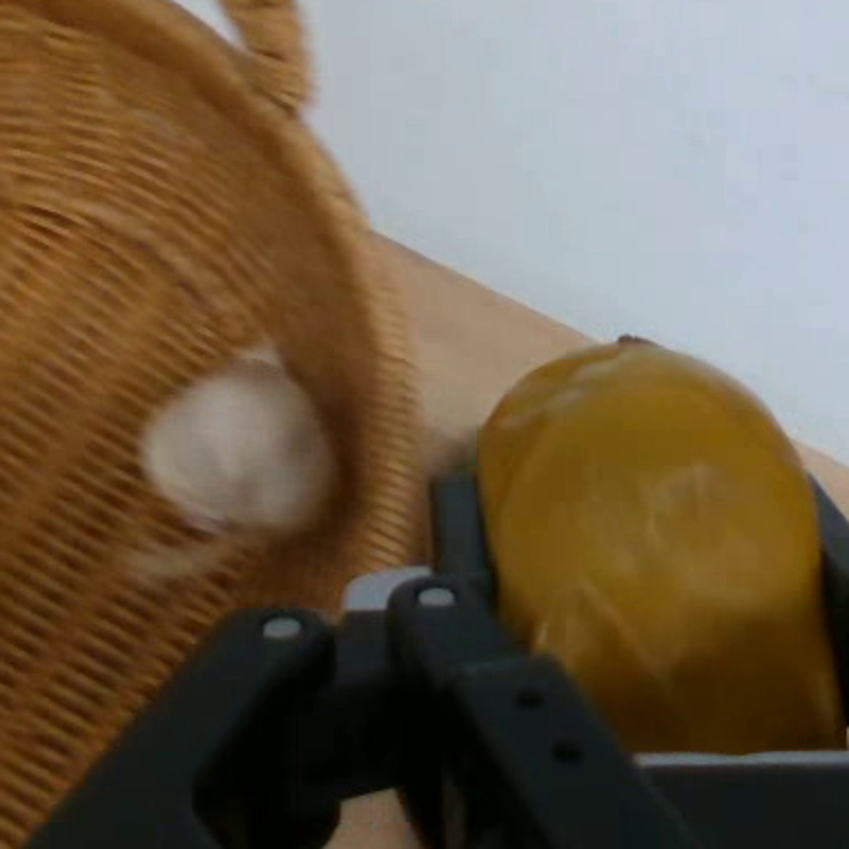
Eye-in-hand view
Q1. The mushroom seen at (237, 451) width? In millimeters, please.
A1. Roughly 41 millimeters.

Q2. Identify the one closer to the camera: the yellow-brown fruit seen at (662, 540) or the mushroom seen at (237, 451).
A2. The yellow-brown fruit.

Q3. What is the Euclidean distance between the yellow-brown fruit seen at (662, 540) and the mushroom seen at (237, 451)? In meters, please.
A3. Roughly 0.177 meters.

